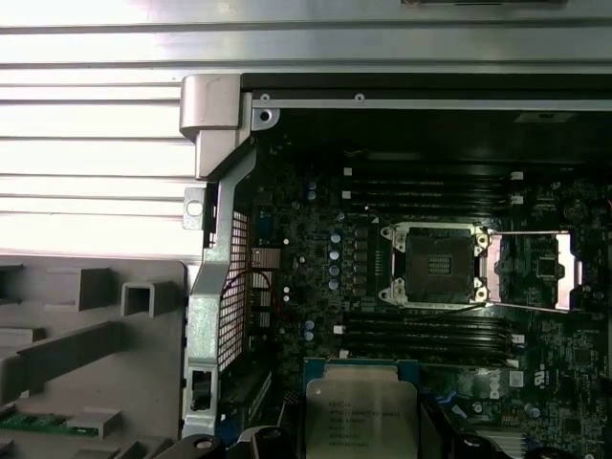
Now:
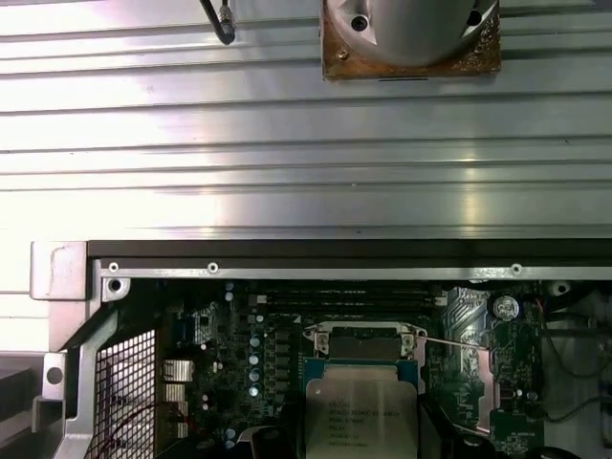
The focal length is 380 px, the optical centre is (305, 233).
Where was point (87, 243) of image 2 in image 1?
[241, 75]
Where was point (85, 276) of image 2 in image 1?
[238, 105]
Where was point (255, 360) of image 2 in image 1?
[336, 256]
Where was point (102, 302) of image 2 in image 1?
[251, 131]
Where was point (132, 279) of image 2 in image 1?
[281, 110]
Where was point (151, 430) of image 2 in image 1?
[241, 310]
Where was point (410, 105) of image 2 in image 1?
[483, 28]
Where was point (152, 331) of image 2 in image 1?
[245, 216]
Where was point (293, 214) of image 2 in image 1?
hidden
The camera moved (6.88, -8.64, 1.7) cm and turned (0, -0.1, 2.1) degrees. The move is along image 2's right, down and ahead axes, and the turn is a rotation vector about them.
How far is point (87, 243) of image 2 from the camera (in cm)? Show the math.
In image 1: (241, 75)
Lens distortion: small
Corrected for the turn = (241, 75) rotated by (0, 0.1, -2.1) degrees = (236, 77)
Disparity in y = 77 − 243 = -166 px
Pixels from centre = 77 − 233 = -156 px
Depth = (focal length × move down − pixels from centre × move ahead) ÷ disparity = (380 × (-8.64) − (-156) × 1.7) ÷ (-166) = (-3283.2 − (-265.2)) ÷ (-166) = -3018 ÷ (-166) = 18.2 cm
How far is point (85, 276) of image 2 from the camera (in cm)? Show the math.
In image 1: (238, 105)
Lens distortion: small
Corrected for the turn = (238, 105) rotated by (0, 0.1, -2.1) degrees = (234, 108)
Disparity in y = 108 − 276 = -168 px
Pixels from centre = 108 − 233 = -125 px
Depth = (focal length × move down − pixels from centre × move ahead) ÷ disparity = (380 × (-8.64) − (-125) × 1.7) ÷ (-168) = (-3283.2 − (-212.5)) ÷ (-168) = -3070.7 ÷ (-168) = 18.3 cm
